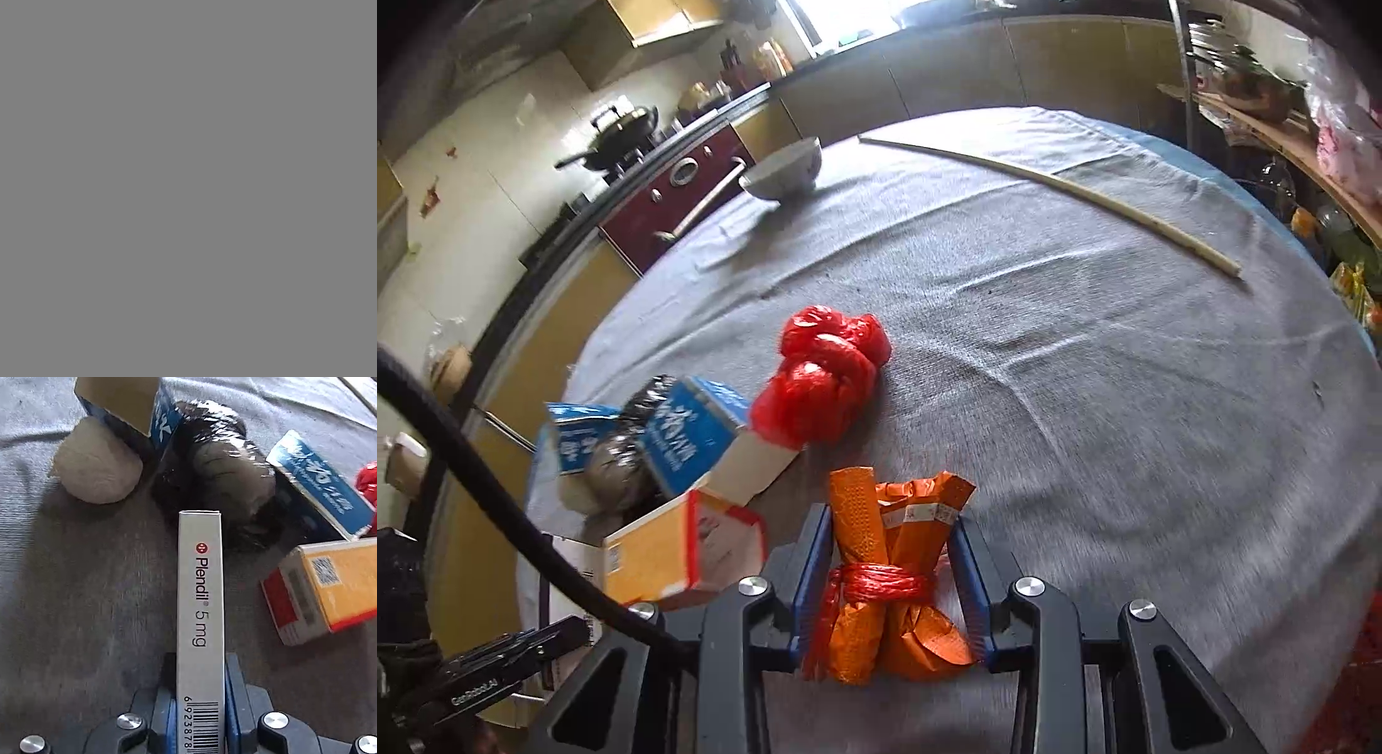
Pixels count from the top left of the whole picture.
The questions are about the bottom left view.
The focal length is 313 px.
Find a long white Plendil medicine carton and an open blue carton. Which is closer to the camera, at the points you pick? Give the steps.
Long white Plendil medicine carton: pixel (200, 639), depth ≈ 9.5 cm
Open blue carton: pixel (126, 396), depth ≈ 13.8 cm
Compare the depths: 9.5 < 13.8
Closer to the camera: long white Plendil medicine carton
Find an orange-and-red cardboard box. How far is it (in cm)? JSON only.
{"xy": [339, 589], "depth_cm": 14.8}
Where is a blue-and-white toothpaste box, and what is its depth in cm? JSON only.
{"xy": [321, 487], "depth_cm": 18.8}
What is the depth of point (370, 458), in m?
0.31
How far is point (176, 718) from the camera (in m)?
0.09
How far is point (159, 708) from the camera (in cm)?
8.4
